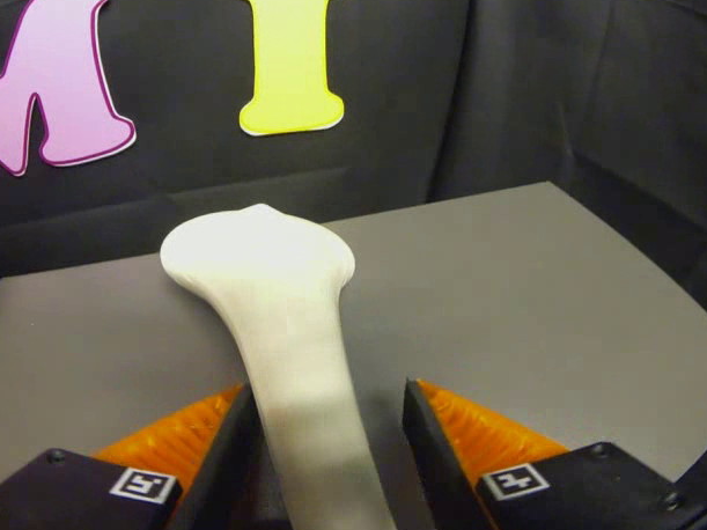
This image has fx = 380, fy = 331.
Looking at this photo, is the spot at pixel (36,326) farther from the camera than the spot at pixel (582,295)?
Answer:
No
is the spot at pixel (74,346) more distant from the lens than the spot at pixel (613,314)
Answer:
No
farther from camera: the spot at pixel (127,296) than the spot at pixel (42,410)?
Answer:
Yes
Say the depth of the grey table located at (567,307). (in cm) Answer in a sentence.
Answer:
The depth at the grey table located at (567,307) is 22 cm.
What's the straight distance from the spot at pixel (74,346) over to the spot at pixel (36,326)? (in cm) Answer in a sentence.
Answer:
From the spot at pixel (74,346) to the spot at pixel (36,326) it is 4 cm.
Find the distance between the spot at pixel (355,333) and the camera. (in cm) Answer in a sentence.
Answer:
From where the picture was taken, the spot at pixel (355,333) is about 21 cm away.
